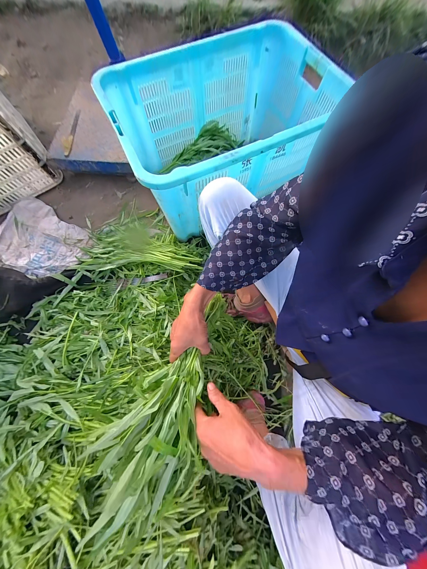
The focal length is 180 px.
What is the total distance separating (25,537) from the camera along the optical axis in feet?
1.136

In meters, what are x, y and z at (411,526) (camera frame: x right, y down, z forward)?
(0.207, 0.252, 0.189)

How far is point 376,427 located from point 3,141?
1.355 metres

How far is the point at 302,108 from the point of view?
0.692m

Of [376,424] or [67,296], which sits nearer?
[376,424]

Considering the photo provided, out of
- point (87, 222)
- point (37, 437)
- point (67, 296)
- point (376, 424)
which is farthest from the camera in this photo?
point (87, 222)

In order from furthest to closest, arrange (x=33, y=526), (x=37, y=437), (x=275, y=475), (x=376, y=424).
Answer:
1. (x=37, y=437)
2. (x=33, y=526)
3. (x=376, y=424)
4. (x=275, y=475)

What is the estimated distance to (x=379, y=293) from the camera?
0.501ft

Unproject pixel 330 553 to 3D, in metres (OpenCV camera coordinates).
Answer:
(0.151, 0.346, 0.234)

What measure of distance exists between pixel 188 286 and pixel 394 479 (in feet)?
2.117

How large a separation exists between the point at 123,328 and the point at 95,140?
88.9 cm

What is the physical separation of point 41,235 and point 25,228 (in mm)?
125

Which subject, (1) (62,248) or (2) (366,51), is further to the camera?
(2) (366,51)

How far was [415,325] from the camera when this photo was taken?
0.151 metres

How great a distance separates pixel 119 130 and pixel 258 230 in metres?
0.484

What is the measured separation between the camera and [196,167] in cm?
42.8

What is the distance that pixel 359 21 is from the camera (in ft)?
3.354

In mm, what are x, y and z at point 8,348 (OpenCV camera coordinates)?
(-802, 251, 711)

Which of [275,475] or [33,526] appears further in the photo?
[33,526]

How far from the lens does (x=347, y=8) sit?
3.208 ft

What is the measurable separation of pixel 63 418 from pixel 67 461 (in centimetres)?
9.4

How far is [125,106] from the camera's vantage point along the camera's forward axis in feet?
2.035

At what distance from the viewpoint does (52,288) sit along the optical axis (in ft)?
2.290
